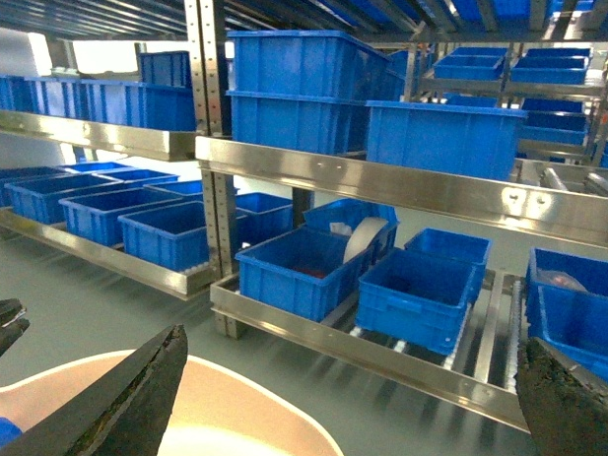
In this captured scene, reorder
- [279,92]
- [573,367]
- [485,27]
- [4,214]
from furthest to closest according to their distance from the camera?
[4,214]
[485,27]
[279,92]
[573,367]

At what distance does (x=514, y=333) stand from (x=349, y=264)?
60.9cm

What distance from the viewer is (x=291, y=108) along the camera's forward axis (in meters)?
1.167

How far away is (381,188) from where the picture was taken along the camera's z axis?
1.013 meters

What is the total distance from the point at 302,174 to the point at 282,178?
6.0 cm

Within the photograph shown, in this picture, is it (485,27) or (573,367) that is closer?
(573,367)

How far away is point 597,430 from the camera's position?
0.071 metres

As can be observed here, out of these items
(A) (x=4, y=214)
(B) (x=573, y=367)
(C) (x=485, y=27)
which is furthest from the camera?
(A) (x=4, y=214)

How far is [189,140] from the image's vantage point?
1.420 meters

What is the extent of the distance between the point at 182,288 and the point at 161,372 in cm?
158.0

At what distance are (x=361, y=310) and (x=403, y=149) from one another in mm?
580

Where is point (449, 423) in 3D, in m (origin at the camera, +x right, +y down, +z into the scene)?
(0.514, 0.690, 1.367)

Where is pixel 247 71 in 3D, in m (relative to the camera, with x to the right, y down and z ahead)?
(-0.170, -0.474, 1.199)

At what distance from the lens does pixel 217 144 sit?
50.96 inches

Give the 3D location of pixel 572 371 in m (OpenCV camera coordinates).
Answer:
(0.057, 0.031, 0.083)

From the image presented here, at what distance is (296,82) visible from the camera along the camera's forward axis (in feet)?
3.724

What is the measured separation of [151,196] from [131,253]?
21.41 inches

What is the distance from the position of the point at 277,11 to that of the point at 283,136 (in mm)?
632

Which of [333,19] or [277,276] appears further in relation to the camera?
[333,19]

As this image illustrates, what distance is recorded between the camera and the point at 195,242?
5.471ft

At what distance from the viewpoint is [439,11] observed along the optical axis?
4.759 ft

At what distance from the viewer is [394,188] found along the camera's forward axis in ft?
3.266

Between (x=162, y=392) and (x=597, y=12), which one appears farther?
(x=597, y=12)
